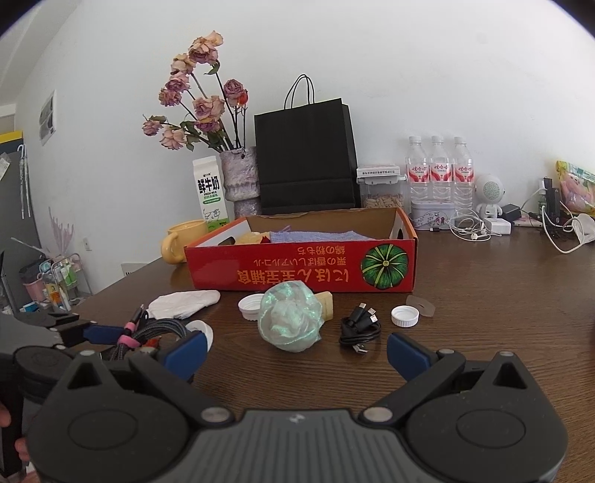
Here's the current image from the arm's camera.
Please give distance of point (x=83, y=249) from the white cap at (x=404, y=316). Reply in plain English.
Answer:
A straight line from point (x=83, y=249) to the white cap at (x=404, y=316) would be 75.0 inches long.
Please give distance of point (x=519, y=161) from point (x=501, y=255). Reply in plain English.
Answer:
A straight line from point (x=519, y=161) to point (x=501, y=255) would be 15.4 inches long.
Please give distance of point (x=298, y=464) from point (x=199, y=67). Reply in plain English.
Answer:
A straight line from point (x=298, y=464) to point (x=199, y=67) would be 42.2 inches long.
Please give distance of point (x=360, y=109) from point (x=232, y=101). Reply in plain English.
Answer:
A straight line from point (x=360, y=109) to point (x=232, y=101) would be 13.5 inches long.
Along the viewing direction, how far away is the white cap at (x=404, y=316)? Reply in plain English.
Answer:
The white cap at (x=404, y=316) has a depth from the camera of 10.7 inches.
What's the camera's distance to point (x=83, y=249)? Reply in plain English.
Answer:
From where the picture was taken, point (x=83, y=249) is about 55.5 inches away.
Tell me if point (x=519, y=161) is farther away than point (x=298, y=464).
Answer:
yep
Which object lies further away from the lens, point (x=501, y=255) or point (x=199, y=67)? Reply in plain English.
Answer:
Comparing point (x=199, y=67) and point (x=501, y=255), the more distant object is point (x=199, y=67).
